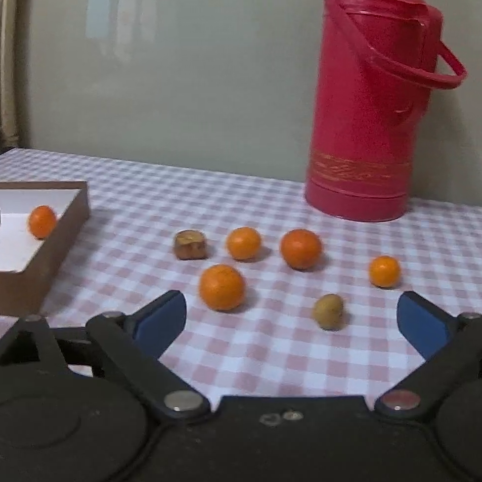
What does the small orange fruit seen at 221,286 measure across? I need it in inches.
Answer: Approximately 1.5in.
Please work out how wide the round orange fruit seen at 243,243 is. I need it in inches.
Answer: 1.4in
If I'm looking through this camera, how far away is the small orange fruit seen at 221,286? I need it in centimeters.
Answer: The small orange fruit seen at 221,286 sits about 27.8cm away.
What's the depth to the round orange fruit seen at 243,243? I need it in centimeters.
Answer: I'd estimate 35.5cm.
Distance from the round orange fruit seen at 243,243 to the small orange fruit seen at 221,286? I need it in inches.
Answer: Around 3.2in, point to point.
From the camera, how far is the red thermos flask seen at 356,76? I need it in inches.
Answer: Roughly 16.5in.
